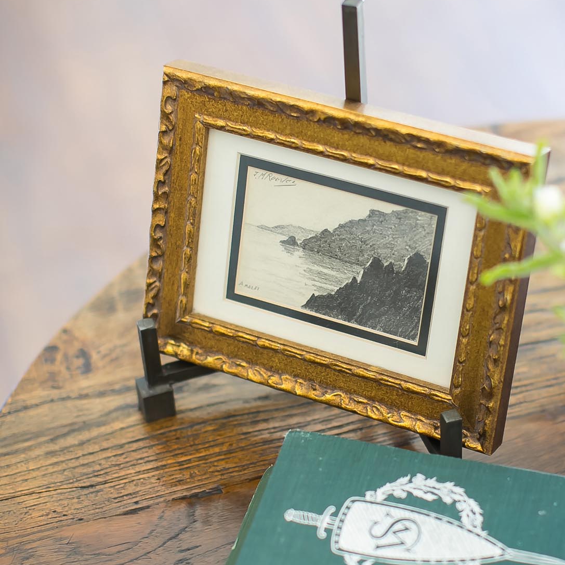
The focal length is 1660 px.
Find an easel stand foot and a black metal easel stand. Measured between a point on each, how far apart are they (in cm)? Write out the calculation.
Easel stand foot: at (159, 375), depth ≈ 89.7 cm
Black metal easel stand: at (182, 371), depth ≈ 90.3 cm
Offset in the image plane ≈ 1.2 cm
Depth offset = 90.3 − 89.7 = 0.6 cm
Distance = √(offset in the image plane² + depth offset²) = √(1.2² + 0.6²) = 1.3 cm
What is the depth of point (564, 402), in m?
0.918
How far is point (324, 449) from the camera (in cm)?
79.5
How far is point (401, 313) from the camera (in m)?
0.839
